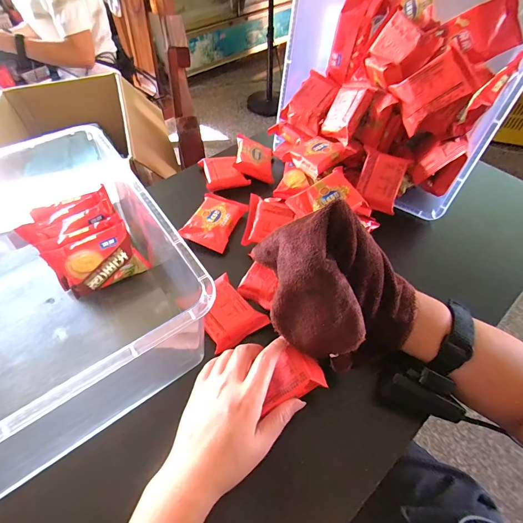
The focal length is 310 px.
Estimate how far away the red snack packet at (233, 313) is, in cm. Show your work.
Edges: (217, 278), (253, 333)
Real size ≈ 7.8 cm
Size in the image = sqrt((253 - 217)^2 + (333 - 278)^2) = 66 px
Distance = focal length * real size / size in the image = 310 * 7.8 / 66 = 36.6 cm
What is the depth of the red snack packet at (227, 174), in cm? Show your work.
Edges: (198, 163), (250, 183)
Real size ≈ 9.6 cm
Size in the image = sqrt((250 - 198)^2 + (183 - 163)^2) = 56 px
Distance = focal length * real size / size in the image = 310 * 9.6 / 56 = 53.1 cm
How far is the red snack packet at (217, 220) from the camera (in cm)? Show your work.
Edges: (226, 198), (199, 245)
Real size ≈ 7.9 cm
Size in the image = sqrt((226 - 199)^2 + (245 - 198)^2) = 54 px
Distance = focal length * real size / size in the image = 310 * 7.9 / 54 = 45.4 cm
